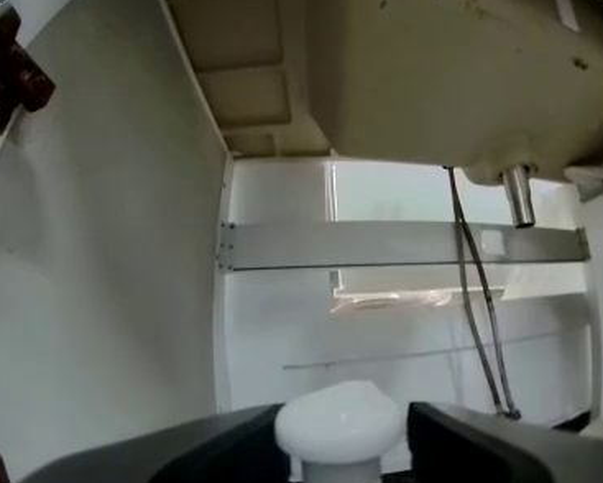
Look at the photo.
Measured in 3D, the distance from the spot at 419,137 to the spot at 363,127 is 8 centimeters.
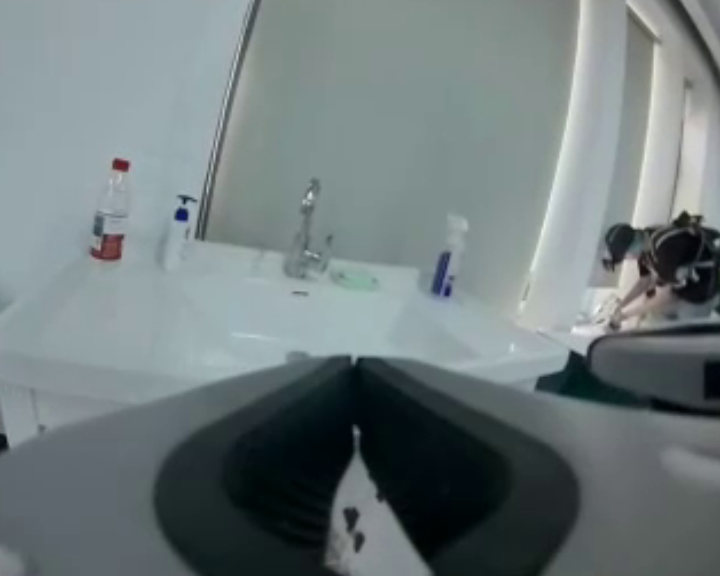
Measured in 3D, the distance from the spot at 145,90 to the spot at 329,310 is 67 centimeters.
